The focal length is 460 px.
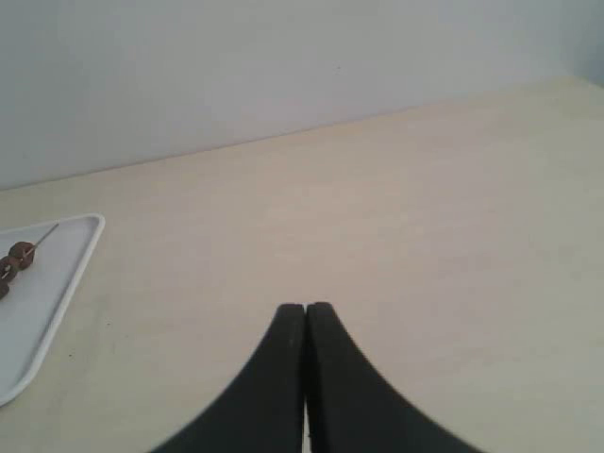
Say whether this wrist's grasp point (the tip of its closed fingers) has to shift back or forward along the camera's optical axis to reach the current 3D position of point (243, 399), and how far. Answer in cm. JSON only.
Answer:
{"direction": "back", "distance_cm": 4.5}

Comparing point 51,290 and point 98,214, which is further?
point 98,214

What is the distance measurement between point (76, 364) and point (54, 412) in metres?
0.041

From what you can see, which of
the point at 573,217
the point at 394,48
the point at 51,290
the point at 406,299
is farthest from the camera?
the point at 394,48

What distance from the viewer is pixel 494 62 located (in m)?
0.630

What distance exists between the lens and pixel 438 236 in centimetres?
41.6

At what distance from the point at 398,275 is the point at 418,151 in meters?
0.213

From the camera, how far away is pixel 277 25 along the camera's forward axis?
0.566 metres

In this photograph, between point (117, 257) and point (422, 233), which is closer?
point (422, 233)

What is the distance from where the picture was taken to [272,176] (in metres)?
0.563

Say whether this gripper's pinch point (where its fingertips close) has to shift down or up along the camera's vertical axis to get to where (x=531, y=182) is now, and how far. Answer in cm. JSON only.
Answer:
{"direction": "up", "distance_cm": 5.9}

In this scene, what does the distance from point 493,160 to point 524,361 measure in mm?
260

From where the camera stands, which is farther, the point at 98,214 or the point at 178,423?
the point at 98,214

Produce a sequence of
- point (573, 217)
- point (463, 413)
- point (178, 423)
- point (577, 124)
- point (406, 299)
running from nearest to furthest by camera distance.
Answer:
point (463, 413), point (178, 423), point (406, 299), point (573, 217), point (577, 124)

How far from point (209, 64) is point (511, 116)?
379 mm

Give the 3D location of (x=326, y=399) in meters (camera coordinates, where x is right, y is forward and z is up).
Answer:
(0.004, 0.075, -0.031)

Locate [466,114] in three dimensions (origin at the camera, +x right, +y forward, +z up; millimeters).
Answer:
(216, 606, 121)

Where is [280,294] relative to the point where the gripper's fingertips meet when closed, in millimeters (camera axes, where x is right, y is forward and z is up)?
(-18, 269, -39)

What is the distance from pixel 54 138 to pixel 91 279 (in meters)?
0.261

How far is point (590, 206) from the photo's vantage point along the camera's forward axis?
1.361 ft

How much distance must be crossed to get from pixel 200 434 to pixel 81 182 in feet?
2.103

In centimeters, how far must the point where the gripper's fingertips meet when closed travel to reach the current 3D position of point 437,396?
20.7

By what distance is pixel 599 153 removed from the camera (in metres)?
0.481

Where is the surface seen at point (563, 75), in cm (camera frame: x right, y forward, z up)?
(36.6, 65.2, 18.5)

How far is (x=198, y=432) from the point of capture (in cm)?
6.5

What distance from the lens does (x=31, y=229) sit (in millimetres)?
547

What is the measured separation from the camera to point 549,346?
30.6 cm
